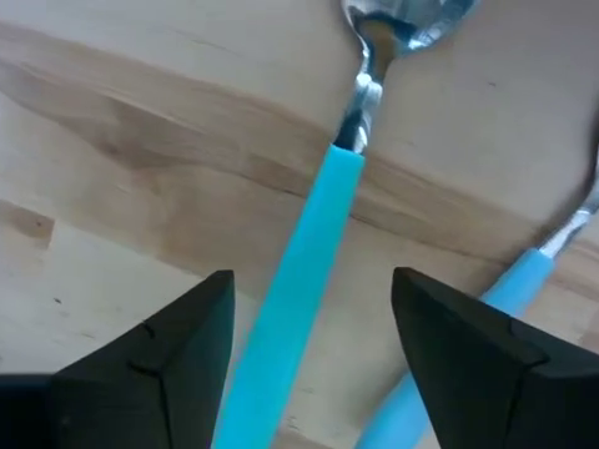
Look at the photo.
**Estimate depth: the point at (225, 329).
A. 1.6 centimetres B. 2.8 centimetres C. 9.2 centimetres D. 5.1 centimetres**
C

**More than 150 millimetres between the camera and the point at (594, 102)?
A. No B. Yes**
A

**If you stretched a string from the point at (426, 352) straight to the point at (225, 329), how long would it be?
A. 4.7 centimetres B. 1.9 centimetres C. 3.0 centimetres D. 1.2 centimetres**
A

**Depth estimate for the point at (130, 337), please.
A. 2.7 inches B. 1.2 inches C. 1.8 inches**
A

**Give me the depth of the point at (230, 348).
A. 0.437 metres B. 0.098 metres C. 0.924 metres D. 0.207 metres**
B

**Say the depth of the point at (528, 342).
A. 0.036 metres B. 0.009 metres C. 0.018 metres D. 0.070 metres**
D

